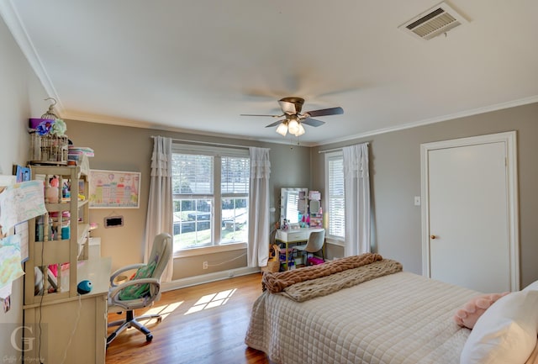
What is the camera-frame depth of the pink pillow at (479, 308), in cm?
162.4
